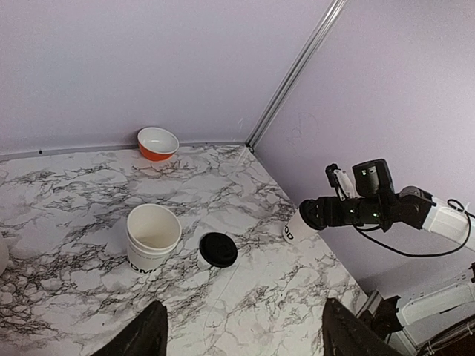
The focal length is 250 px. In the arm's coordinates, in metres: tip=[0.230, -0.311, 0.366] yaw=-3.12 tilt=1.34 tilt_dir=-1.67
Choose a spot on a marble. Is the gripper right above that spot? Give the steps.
Marble: at (71, 292)
Where the gripper would land: below the picture
Offset right in the picture ≈ -0.145 m
Offset up in the picture ≈ 0.100 m
Picture right, in the arm's axes = (cos(yaw), sin(yaw)) = (cos(-3.12), sin(-3.12)) = (-1.000, -0.022)
Picture up, in the arm's axes = (-sin(yaw), cos(yaw)) = (0.022, -1.000)
Move = offset right × picture right + offset up × picture up = -0.145 × (-1.000, -0.022) + 0.100 × (0.022, -1.000) = (0.147, -0.097) m
Target = tip + move = (0.230, -0.311) + (0.147, -0.097) = (0.377, -0.408) m
Distance to move = √(0.147² + (-0.097)²) = 0.176 m
Lined up (within 0.02 m)? 0.176 ≥ 0.02, so no
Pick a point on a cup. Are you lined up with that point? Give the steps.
Cup: at (154, 228)
Where the gripper would land: below the picture
Offset right in the picture ≈ -0.036 m
Offset up in the picture ≈ 0.229 m
Picture right, in the arm's axes = (cos(yaw), sin(yaw)) = (cos(-3.12), sin(-3.12)) = (-1.000, -0.022)
Picture up, in the arm's axes = (-sin(yaw), cos(yaw)) = (0.022, -1.000)
Move = offset right × picture right + offset up × picture up = -0.036 × (-1.000, -0.022) + 0.229 × (0.022, -1.000) = (0.041, -0.228) m
Target = tip + move = (0.230, -0.311) + (0.041, -0.228) = (0.271, -0.539) m
Distance to move = √(0.041² + (-0.228)²) = 0.232 m
Lined up (within 0.02 m)? 0.232 ≥ 0.02, so no
